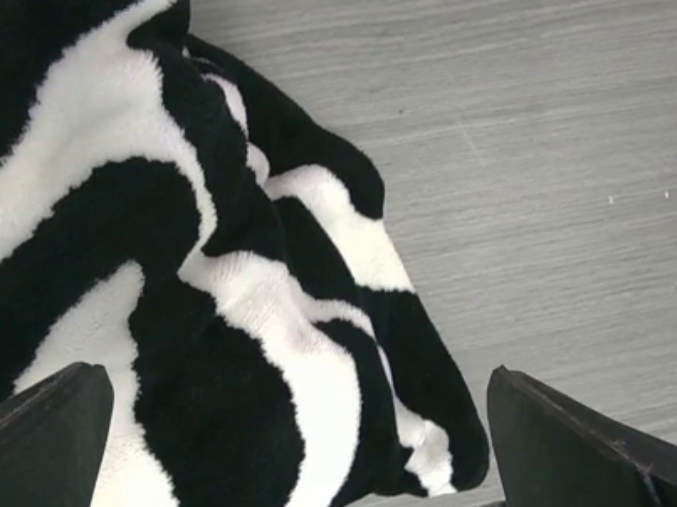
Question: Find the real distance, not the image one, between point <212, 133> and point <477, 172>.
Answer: It's about 0.184 meters.

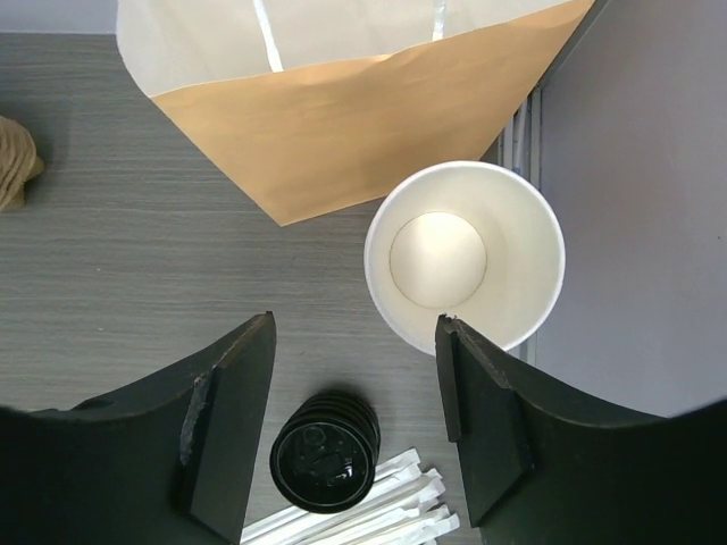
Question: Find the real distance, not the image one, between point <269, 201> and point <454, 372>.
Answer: It's about 0.289 meters.

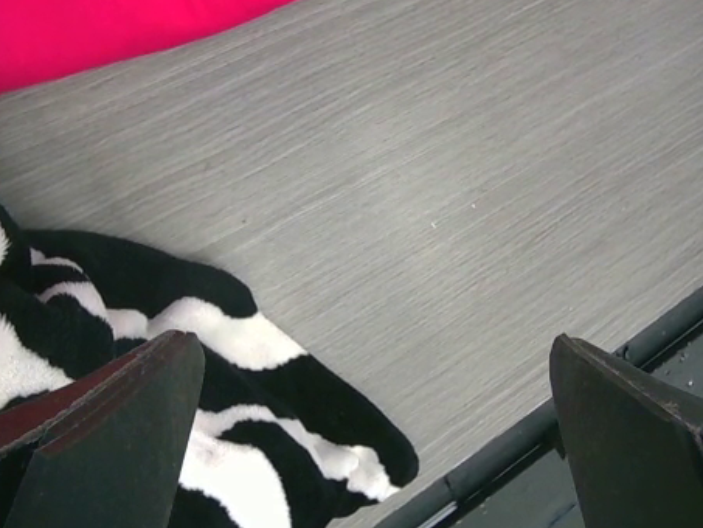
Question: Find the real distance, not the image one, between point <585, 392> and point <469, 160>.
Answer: It's about 0.322 meters.

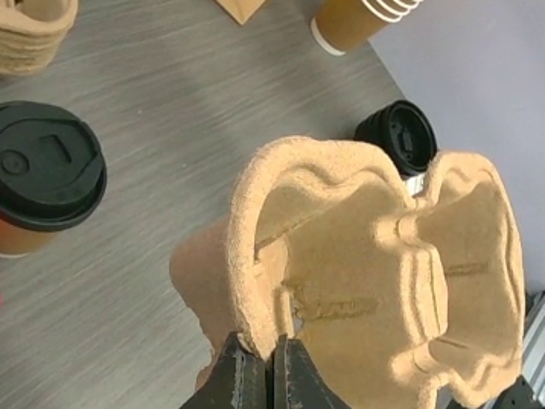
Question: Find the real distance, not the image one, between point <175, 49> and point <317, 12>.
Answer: It's about 0.237 meters.

